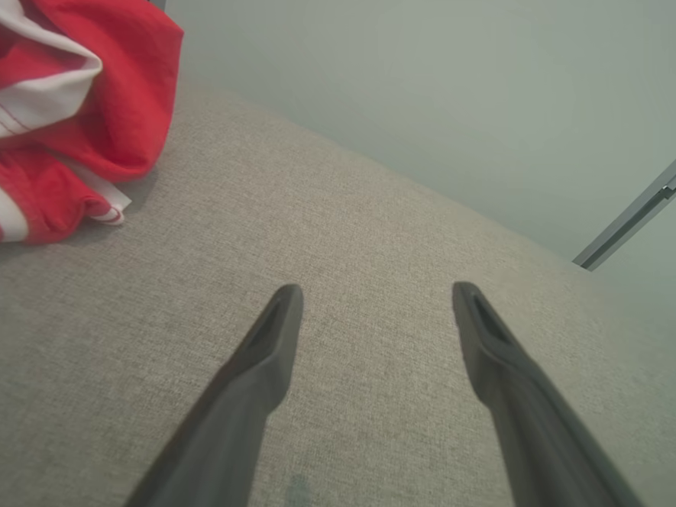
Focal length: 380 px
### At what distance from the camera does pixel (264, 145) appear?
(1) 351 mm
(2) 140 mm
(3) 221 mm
1

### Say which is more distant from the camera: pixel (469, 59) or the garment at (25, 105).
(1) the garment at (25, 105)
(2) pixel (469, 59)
2

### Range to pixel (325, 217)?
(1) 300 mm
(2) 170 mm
1

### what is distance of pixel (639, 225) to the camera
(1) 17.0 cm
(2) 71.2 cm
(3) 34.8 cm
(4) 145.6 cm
2

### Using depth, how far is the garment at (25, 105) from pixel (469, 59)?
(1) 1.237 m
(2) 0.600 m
2

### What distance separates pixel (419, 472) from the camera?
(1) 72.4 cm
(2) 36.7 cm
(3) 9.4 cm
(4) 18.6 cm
4

